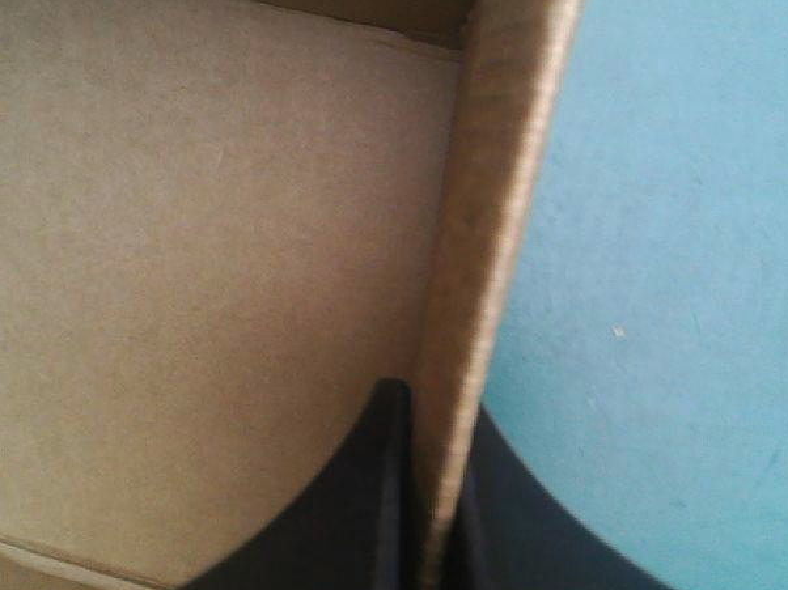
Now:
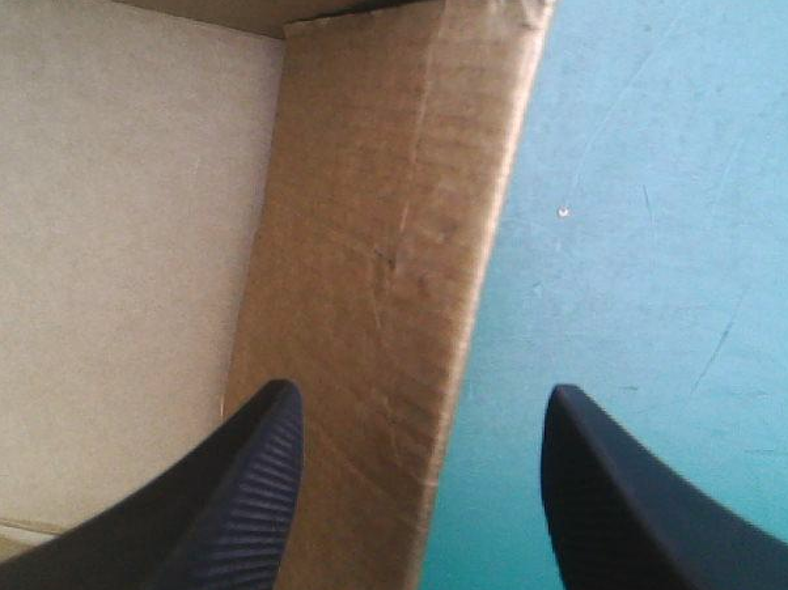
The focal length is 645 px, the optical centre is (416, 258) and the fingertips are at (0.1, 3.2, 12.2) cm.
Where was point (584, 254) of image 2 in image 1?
[636, 371]
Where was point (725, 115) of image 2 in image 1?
[772, 258]
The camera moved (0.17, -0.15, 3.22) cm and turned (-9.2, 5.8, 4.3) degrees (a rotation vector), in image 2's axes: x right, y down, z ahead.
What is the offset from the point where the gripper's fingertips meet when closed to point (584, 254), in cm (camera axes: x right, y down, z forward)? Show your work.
Match in image 1: (636, 371)
Lens distortion: small
Without the rotation = (636, 371) rotated by (9.2, -5.8, -4.3) degrees = (567, 251)
Shift in x = 567 − 584 = -17 px
Pixels from centre = 567 − 416 = 151 px
Depth = (focal length × move right − pixels from centre × move ahead) ÷ shift = (645 × 0.17 − 151 × 3.22) ÷ (-17) = (109.65 − 486.22) ÷ (-17) = -376.57 ÷ (-17) = 22.2 cm
Right of the camera = (x − centre x) × depth ÷ focal length = (584 − 416) × 22.2 ÷ 645 = 5.8 cm
Down from the camera = (y − centre y) × depth ÷ focal length = (254 − 258) × 22.2 ÷ 645 = -0.1 cm
Offset = (right, down, depth) − fingertips = (5.8, -0.1, 22.2) − (0.1, 3.2, 12.2) = (5.7, -3.3, 10.0) cm
Between the fingers? no
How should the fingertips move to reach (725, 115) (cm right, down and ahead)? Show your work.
Match in image 1: (772, 258)
Lens distortion: small
Without the rotation = (772, 258) rotated by (9.2, -5.8, -4.3) degrees = (691, 132)
Shift in x = 691 − 725 = -34 px
Pixels from centre = 691 − 416 = 275 px
Depth = (focal length × move right − pixels from centre × move ahead) ÷ shift = (645 × 0.17 − 275 × 3.22) ÷ (-34) = (109.65 − 885.5) ÷ (-34) = -775.85 ÷ (-34) = 22.8 cm
Right of the camera = (x − centre x) × depth ÷ focal length = (725 − 416) × 22.8 ÷ 645 = 10.9 cm
Down from the camera = (y − centre y) × depth ÷ focal length = (115 − 258) × 22.8 ÷ 645 = -5.1 cm
Offset = (right, down, depth) − fingertips = (10.9, -5.1, 22.8) − (0.1, 3.2, 12.2) = (10.8, -8.3, 10.6) cm
Between the fingers? no
